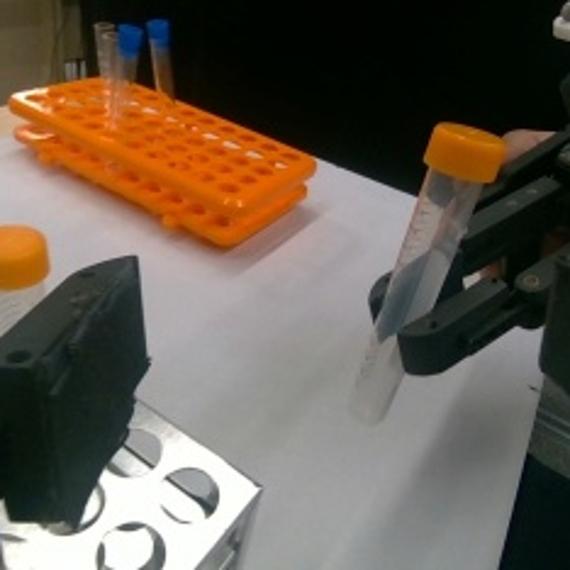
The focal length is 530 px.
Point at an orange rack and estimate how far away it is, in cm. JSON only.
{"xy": [200, 171], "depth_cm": 39.3}
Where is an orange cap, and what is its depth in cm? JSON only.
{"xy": [8, 247], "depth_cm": 15.3}
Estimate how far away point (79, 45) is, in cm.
172.3
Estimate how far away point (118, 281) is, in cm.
9.7
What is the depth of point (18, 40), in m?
1.621
